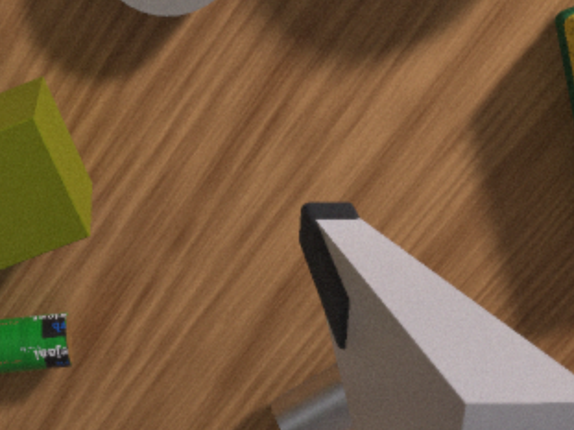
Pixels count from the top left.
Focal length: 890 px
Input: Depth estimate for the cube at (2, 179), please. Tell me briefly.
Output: 27.5 centimeters from the camera.
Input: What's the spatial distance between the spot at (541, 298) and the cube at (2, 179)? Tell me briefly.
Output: Approximately 22.7 centimeters.
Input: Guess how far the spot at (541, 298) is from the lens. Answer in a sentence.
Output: It's about 38.8 centimeters away.
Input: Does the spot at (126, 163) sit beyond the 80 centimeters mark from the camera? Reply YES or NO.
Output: NO
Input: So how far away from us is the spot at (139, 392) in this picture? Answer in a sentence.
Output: The depth is 37.4 centimeters.
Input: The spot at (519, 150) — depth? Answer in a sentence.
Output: It's roughly 35.7 centimeters from the lens.
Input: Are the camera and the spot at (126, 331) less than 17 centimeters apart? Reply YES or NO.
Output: NO
